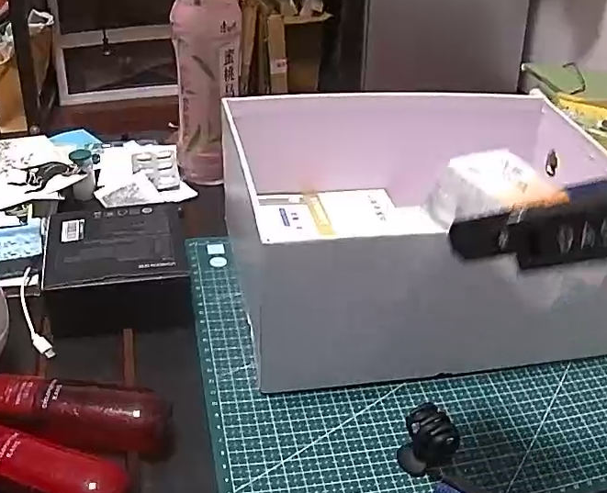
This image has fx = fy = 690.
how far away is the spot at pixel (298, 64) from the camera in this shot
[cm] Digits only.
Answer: 210.1
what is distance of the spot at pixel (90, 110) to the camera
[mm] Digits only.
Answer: 2101
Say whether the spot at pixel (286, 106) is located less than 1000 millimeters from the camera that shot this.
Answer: Yep
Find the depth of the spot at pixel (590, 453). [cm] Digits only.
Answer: 39.1
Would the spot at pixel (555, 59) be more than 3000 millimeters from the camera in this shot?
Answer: Nope
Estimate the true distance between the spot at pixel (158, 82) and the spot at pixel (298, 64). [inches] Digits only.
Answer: 18.5
